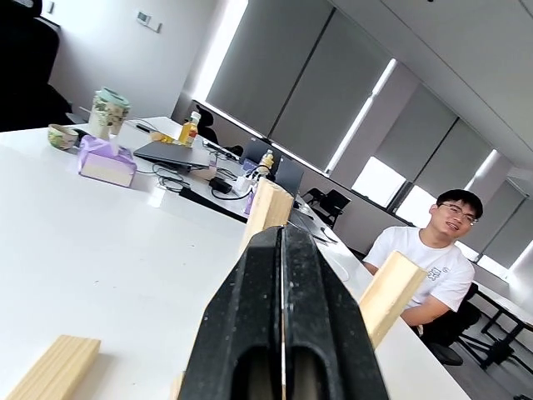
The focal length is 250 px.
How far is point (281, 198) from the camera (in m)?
0.185
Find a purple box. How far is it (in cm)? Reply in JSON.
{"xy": [98, 162], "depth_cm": 53.9}
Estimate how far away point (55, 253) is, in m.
0.326
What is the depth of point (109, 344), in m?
0.262
